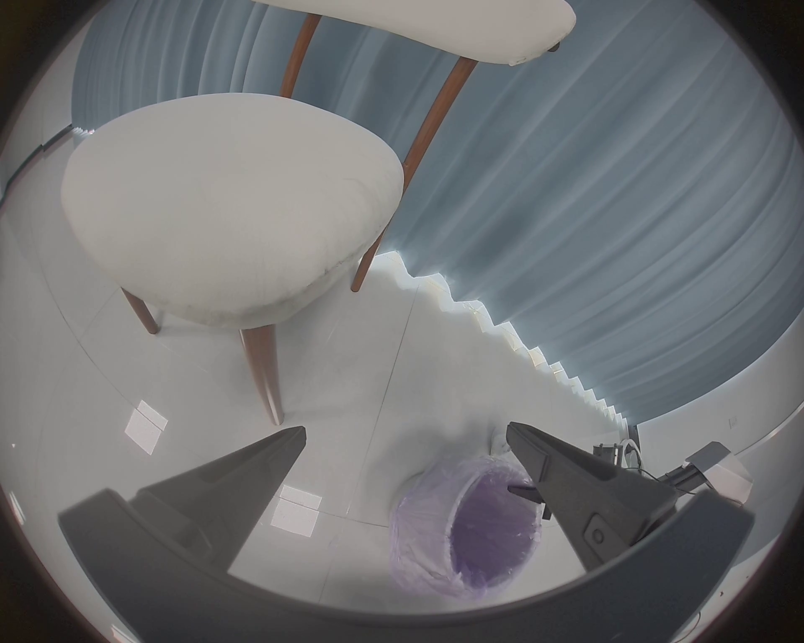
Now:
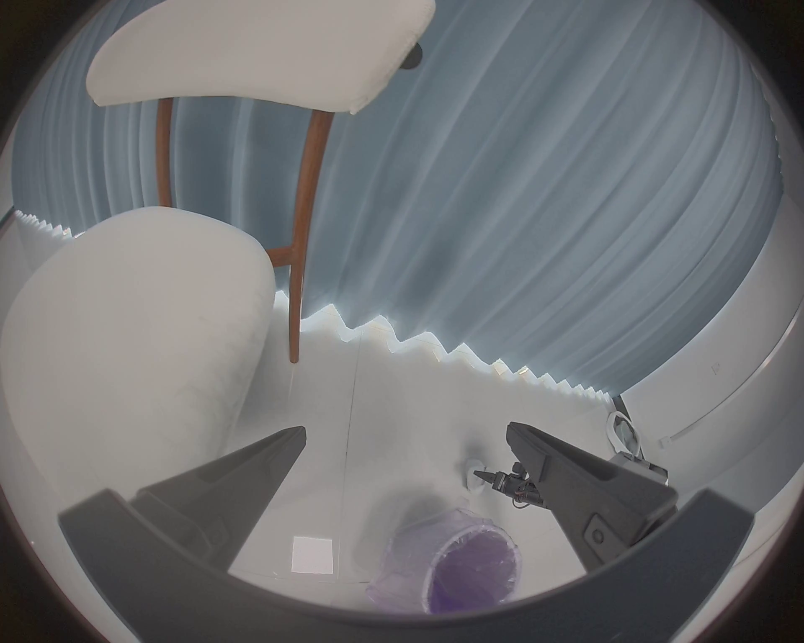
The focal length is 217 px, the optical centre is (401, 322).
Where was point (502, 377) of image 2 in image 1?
[536, 367]
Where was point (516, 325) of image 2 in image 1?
[565, 313]
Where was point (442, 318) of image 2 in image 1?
[497, 289]
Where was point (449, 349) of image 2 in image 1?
[495, 322]
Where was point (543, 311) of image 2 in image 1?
[593, 304]
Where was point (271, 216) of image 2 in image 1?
hidden
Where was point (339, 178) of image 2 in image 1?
[443, 129]
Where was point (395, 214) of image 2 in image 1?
[486, 171]
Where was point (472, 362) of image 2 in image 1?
[513, 343]
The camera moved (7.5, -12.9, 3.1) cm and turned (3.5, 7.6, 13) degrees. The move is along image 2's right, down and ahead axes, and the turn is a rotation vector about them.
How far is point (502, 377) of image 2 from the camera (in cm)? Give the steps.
Match in image 1: (536, 367)
Lens distortion: too large to triangulate
Estimated depth ≈ 96.2 cm
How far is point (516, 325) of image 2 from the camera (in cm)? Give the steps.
Match in image 1: (565, 313)
Lens distortion: too large to triangulate
Estimated depth ≈ 76.3 cm
